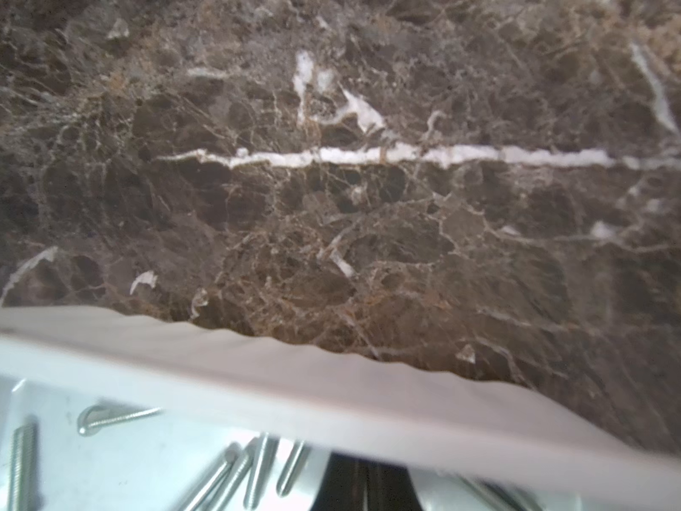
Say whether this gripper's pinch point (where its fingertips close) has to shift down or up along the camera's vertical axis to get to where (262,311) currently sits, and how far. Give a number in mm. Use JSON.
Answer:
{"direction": "up", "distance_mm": 31}

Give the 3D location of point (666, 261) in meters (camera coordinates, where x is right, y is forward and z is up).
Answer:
(0.115, 0.092, -0.002)

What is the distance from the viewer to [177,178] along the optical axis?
123 mm

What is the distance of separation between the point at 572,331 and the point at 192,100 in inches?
6.65

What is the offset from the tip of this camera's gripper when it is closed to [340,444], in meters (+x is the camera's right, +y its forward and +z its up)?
(-0.007, -0.028, 0.010)

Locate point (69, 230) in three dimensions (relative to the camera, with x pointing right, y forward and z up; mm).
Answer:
(-113, 129, 10)

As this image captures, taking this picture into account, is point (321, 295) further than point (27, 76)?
No

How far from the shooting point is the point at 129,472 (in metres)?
0.115

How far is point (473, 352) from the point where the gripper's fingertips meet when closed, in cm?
4.5

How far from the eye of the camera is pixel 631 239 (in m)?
0.095

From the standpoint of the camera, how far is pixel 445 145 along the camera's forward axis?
0.350ft

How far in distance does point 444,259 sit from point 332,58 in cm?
8.6

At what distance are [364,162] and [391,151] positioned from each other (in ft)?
0.036

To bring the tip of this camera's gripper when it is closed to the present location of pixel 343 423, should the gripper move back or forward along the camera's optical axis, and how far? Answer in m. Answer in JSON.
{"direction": "back", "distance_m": 0.027}

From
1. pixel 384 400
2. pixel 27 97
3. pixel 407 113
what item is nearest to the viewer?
pixel 384 400

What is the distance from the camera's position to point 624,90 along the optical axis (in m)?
0.098

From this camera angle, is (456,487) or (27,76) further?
(27,76)

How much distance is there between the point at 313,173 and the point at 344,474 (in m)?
0.091

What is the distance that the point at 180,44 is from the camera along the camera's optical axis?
126mm

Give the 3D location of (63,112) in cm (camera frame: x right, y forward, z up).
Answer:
(-11.9, 13.2, 5.8)

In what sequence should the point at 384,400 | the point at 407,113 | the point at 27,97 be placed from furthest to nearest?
the point at 27,97, the point at 407,113, the point at 384,400

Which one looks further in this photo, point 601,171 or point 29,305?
point 29,305

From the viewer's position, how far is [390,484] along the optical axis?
0.202 ft

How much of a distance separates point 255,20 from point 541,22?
11.3 centimetres

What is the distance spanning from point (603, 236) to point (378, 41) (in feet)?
0.356

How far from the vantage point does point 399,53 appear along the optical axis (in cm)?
11.1

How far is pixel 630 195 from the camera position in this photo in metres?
0.095
